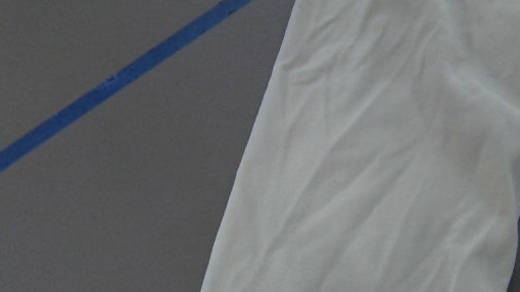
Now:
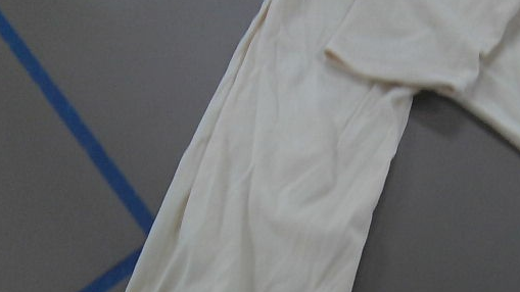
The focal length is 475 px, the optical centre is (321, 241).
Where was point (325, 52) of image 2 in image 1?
out of view
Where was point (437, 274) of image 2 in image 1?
out of view
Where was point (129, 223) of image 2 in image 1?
out of view
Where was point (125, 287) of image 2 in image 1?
out of view
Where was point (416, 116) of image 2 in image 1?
out of view
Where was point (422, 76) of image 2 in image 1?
out of view
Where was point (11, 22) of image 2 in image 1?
out of view
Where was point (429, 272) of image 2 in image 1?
out of view
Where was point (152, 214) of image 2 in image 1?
out of view
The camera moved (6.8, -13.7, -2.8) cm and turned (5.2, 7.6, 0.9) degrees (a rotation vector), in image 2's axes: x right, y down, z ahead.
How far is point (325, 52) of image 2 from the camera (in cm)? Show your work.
In image 1: out of view, so can't triangulate
Depth by eye ≈ 32.9 cm
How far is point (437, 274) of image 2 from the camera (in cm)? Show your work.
In image 1: out of view, so can't triangulate
Depth by eye ≈ 27.2 cm
